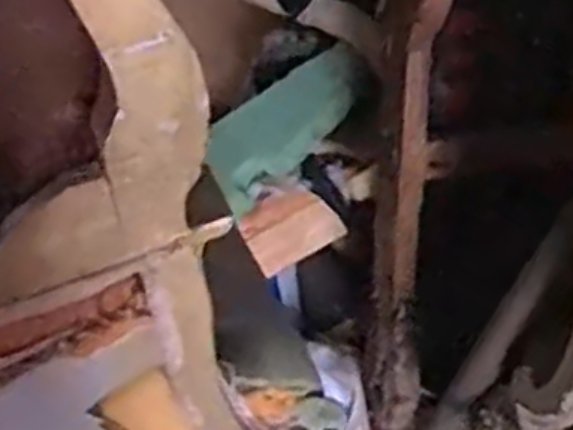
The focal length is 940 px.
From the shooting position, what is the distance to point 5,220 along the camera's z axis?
60.4 cm

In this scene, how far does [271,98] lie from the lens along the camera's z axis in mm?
1434

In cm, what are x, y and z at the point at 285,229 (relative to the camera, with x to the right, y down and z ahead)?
(-0.3, 2.1, 149.3)

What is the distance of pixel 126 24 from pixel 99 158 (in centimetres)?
10.6

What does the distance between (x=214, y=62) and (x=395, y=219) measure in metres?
0.618

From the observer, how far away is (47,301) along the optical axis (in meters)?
0.655

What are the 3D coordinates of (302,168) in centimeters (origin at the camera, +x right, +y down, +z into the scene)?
(2.5, -7.4, 146.4)

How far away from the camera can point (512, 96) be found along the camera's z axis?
1.104m

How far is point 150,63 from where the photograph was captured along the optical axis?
566 mm

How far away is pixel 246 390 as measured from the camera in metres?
0.861

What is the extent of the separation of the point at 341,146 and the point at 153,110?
0.909 meters

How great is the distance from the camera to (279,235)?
4.882ft

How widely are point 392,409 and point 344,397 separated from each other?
0.499ft

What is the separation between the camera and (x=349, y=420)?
1.526 meters

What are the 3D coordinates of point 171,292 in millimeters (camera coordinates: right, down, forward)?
(-83, 55, 685)

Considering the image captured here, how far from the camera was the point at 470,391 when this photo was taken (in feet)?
3.438
